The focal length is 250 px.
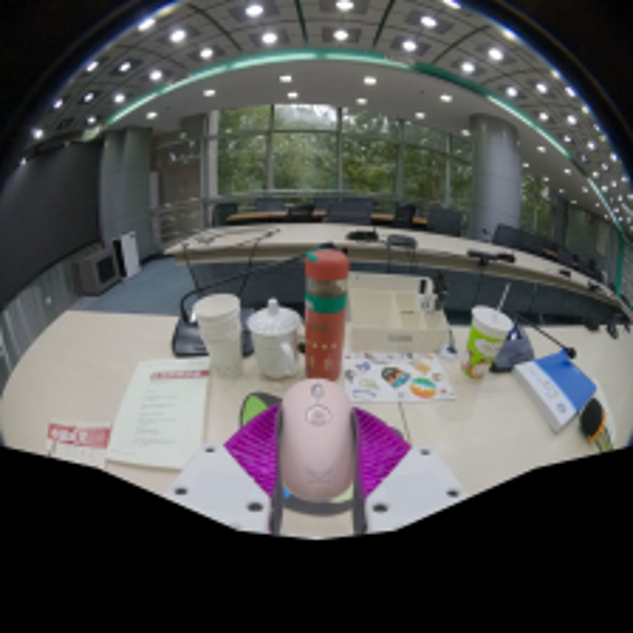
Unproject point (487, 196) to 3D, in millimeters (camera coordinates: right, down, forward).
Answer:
(2752, -1926, 2904)

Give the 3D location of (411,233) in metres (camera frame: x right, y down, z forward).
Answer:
(0.861, -0.755, 2.062)

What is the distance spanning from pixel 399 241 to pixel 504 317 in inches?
47.33

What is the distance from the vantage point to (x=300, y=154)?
410.3cm

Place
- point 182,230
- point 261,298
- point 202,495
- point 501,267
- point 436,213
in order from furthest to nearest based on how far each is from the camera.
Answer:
point 182,230, point 436,213, point 261,298, point 501,267, point 202,495

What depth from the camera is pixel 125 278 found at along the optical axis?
3.24 m

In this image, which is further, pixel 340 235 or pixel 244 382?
pixel 340 235

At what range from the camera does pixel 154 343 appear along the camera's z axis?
1.659 feet

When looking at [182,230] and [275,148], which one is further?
[182,230]

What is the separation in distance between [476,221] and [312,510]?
4495 mm

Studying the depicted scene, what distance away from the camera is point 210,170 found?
4.01m

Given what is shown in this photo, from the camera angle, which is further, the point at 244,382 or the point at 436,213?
the point at 436,213

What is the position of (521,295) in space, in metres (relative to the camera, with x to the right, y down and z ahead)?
(2.420, -0.241, 2.152)

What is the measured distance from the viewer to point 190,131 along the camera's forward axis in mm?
3424

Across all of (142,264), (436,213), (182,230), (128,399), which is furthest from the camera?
(182,230)

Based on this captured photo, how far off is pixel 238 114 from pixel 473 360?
5.45 m

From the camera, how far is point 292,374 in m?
0.43

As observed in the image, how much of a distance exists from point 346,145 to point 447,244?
369.4 centimetres

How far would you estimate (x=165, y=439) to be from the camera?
0.908 feet

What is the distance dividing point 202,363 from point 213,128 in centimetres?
529.0

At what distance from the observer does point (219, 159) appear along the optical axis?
3.96m

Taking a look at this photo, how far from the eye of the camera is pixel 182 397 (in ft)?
1.18

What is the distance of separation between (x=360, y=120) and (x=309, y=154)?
4.337 ft
